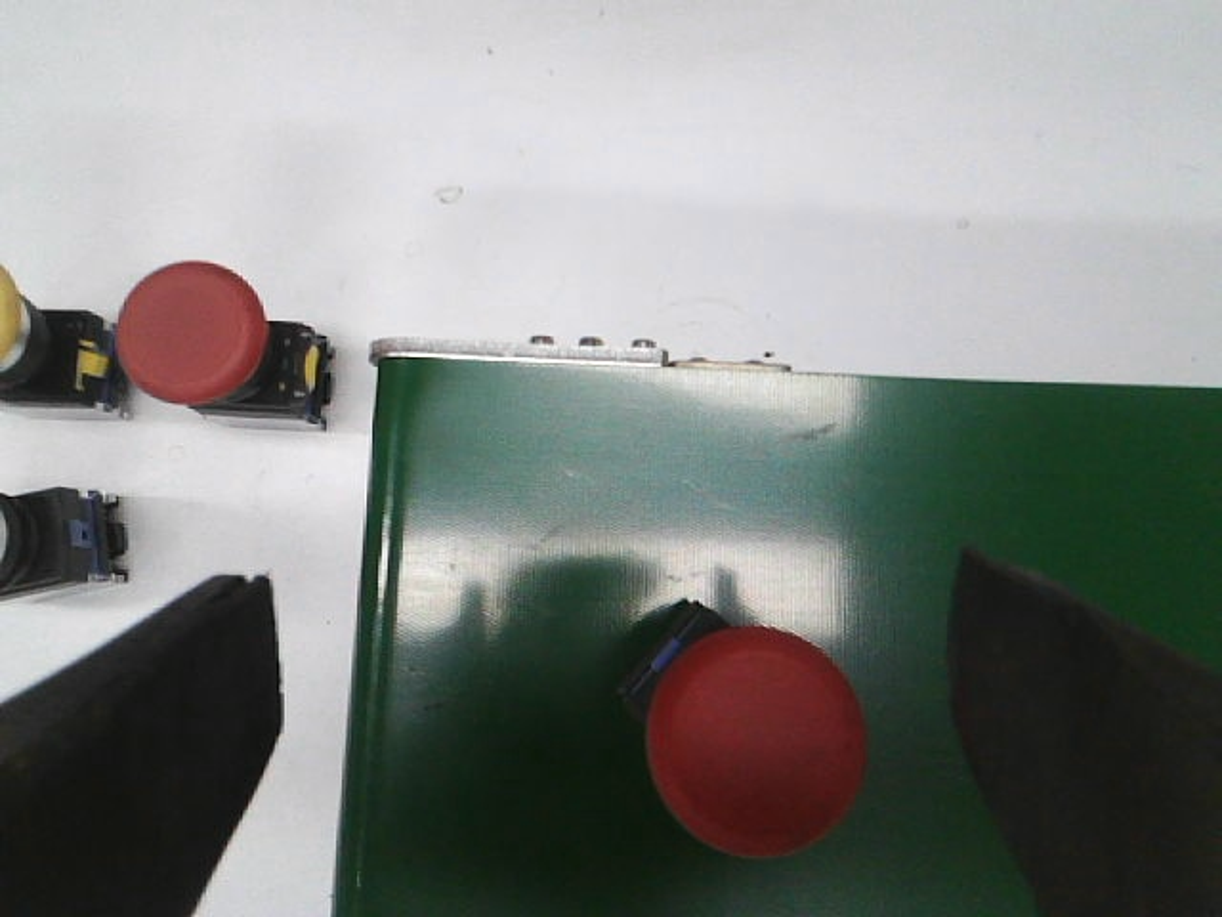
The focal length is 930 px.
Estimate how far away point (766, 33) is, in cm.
34.4
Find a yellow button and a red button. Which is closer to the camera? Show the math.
Yellow button: pixel (10, 300), depth ≈ 24.8 cm
Red button: pixel (757, 725), depth ≈ 16.4 cm
Comparison: 16.4 < 24.8
Closer: red button
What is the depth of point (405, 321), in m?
0.32
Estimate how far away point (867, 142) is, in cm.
33.6
